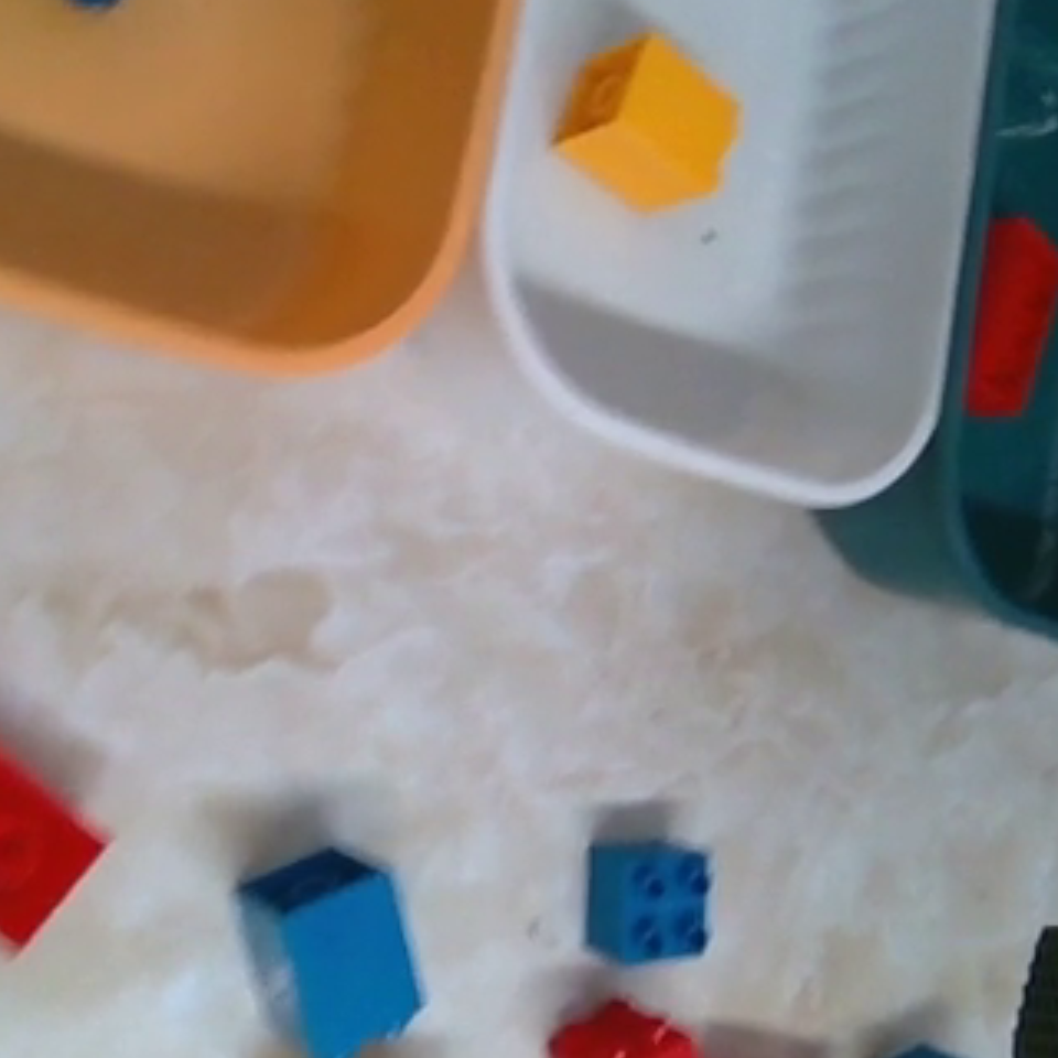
Input: To drag the loose bricks at 328,947 toward the centre of the photo, which way should it be pulled, left or right?
Output: right
Input: Is a small leftward camera yaw a good way to centre the loose bricks at 328,947?
Output: yes
